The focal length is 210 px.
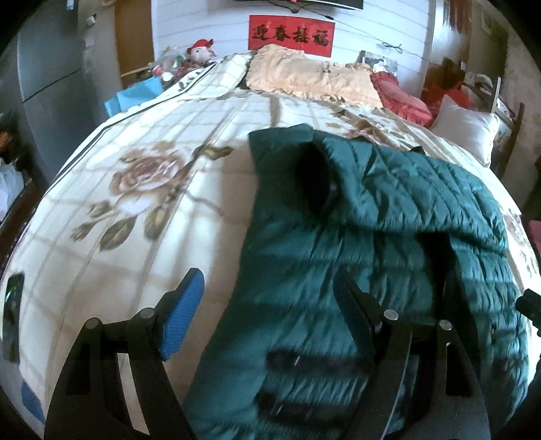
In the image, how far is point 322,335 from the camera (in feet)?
0.442

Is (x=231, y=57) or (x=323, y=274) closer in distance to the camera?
(x=323, y=274)

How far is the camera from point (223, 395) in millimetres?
101

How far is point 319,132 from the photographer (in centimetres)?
33.6

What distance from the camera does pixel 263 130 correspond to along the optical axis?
0.961ft

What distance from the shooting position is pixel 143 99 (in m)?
0.699

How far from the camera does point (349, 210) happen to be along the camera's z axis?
168mm

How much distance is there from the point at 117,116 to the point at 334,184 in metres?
0.643

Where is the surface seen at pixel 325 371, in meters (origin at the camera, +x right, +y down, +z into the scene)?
(0.041, 0.107, 0.116)

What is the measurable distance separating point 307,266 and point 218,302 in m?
0.087

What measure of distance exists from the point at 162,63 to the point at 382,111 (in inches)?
45.11

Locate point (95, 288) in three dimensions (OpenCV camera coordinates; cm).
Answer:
(-19.9, 7.8, 17.1)

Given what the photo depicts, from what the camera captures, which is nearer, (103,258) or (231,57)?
(103,258)

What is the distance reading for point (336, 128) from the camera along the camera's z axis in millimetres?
450

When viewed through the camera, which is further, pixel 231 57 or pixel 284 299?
pixel 231 57

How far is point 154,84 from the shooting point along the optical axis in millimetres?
688

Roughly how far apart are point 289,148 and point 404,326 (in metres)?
0.235

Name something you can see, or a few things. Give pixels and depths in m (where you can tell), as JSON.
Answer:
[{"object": "peach pillow", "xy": [310, 78], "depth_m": 0.780}, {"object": "dark green quilted puffer jacket", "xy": [388, 237], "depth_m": 0.193}, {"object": "white pillow", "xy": [466, 128]}, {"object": "grey fridge", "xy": [50, 67]}, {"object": "bed", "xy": [135, 203], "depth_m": 0.263}, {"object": "red cushion", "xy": [402, 98], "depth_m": 0.743}]
